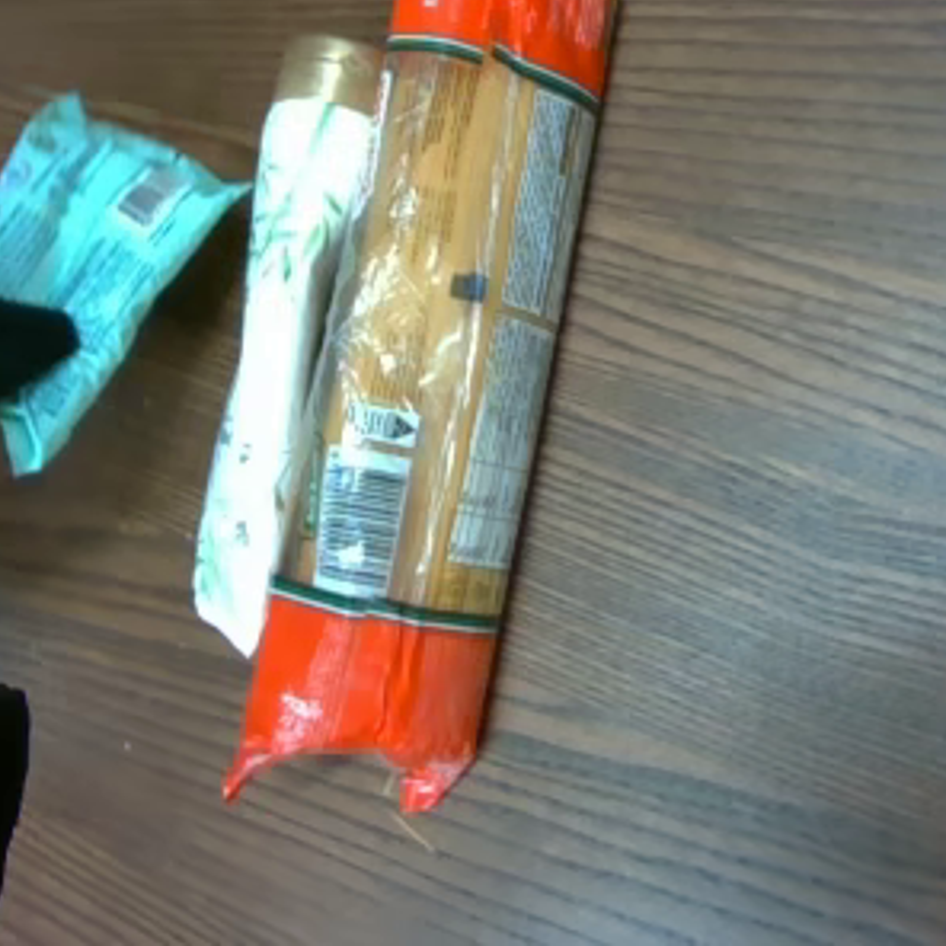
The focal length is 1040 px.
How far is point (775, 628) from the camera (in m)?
0.324
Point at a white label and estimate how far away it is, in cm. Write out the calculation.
Pixel: (522, 343)
Endpoints: (477, 564), (529, 323)
Span in the image = sqrt((529 - 477)^2 + (564 - 323)^2) = 247 px
Physical span ≈ 8.1 cm
Depth = focal length * physical span / span in the image = 1040 * 8.1 / 247 = 34.1 cm
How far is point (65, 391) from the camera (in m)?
0.365
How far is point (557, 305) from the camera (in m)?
0.360
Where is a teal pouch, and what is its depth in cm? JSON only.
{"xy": [97, 212], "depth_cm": 38.4}
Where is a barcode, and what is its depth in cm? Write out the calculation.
Pixel: (369, 477)
Endpoints: (348, 592), (370, 453)
Span in the image = sqrt((370 - 348)^2 + (592 - 453)^2) = 141 px
Physical span ≈ 4.3 cm
Depth = focal length * physical span / span in the image = 1040 * 4.3 / 141 = 31.7 cm
